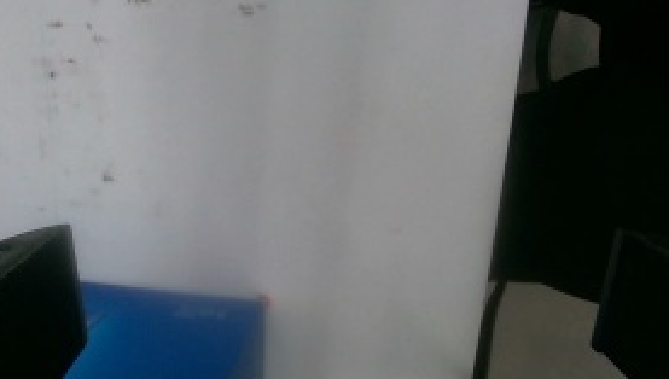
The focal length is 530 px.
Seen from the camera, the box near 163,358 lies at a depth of 28 centimeters.
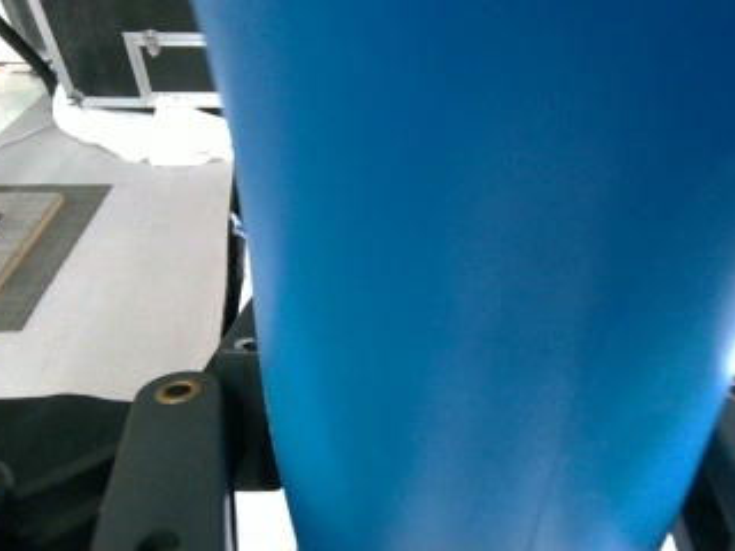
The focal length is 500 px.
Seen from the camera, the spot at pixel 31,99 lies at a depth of 192 centimeters.
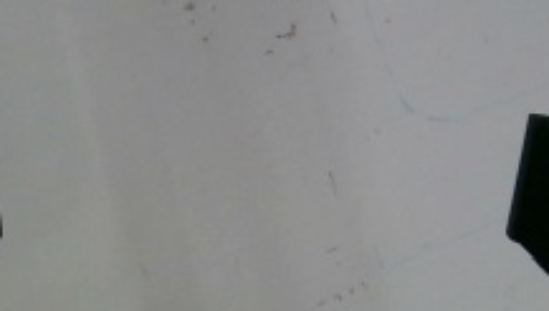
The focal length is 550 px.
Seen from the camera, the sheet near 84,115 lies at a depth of 31 centimeters.
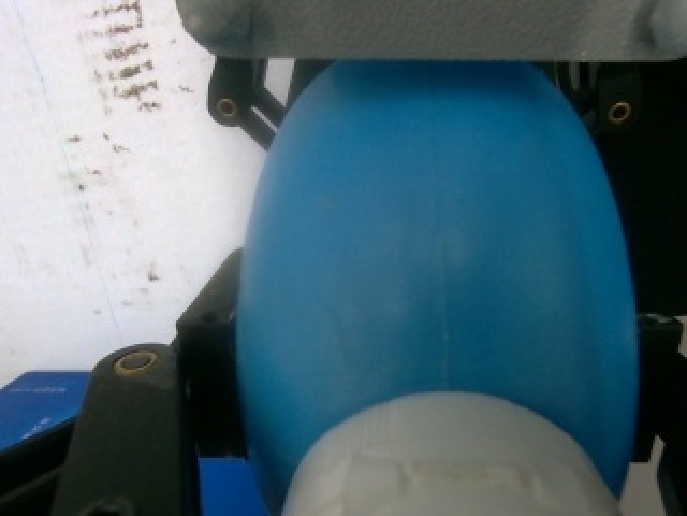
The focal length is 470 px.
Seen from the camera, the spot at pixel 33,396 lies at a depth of 35 centimeters.
